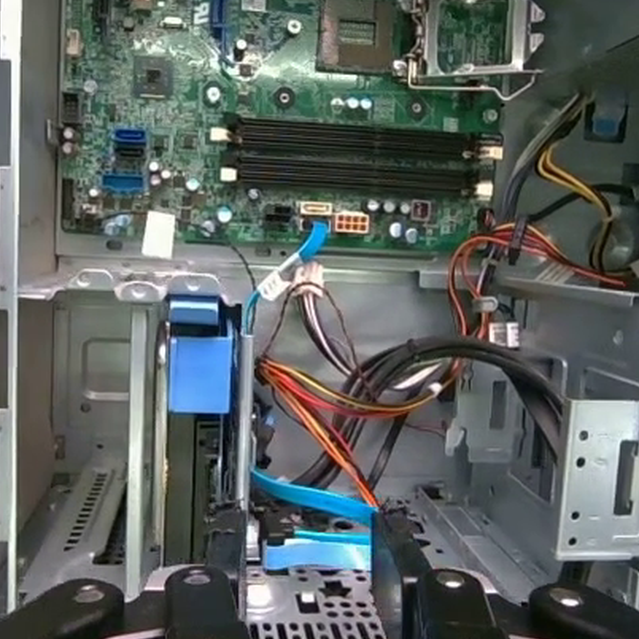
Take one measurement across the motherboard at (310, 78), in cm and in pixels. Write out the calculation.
True size ~ 23.1 cm
Opposite edges: (63, 74), (478, 81)
Size in pixels = sqrt((478 - 63)**2 + (81 - 74)**2) = 415 px
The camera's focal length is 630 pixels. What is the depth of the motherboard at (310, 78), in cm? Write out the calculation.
Depth = focal length * true size / size in pixels = 630 * 23.1 / 415 = 35.1 cm
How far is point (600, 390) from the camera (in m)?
0.261
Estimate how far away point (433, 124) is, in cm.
36.1
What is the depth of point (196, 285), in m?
0.215
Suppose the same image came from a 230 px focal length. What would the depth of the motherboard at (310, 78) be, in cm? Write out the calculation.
Depth = focal length * true size / size in pixels = 230 * 23.1 / 415 = 12.8 cm
